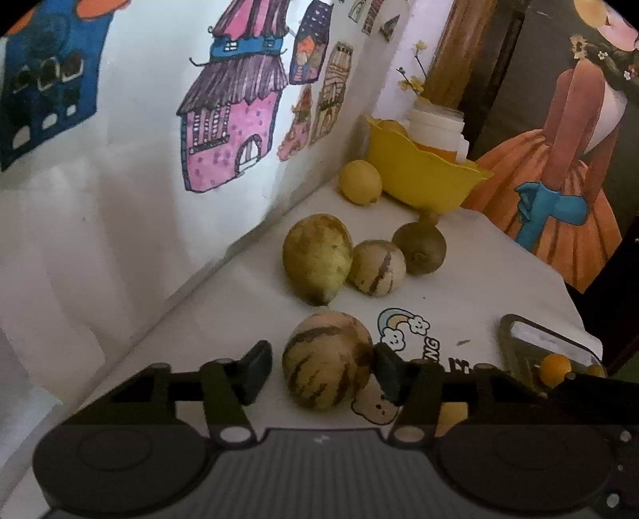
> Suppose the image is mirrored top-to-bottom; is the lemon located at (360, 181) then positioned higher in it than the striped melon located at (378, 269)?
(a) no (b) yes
a
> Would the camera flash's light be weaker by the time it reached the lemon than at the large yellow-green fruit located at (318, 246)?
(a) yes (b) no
a
